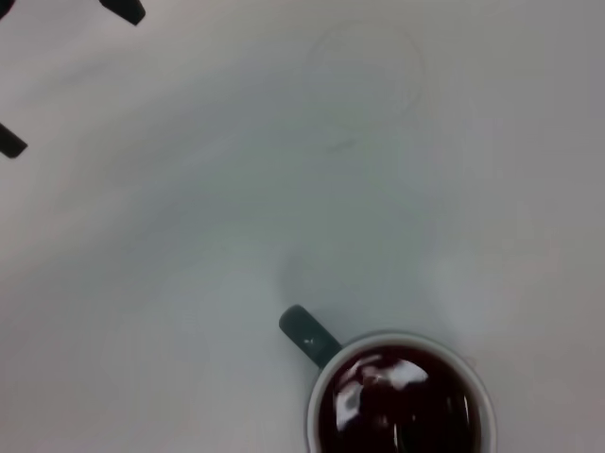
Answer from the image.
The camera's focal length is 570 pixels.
the spot at pixel (406, 112) observed depth - 14.9 inches.
the cup camera distance - 10.0 inches.
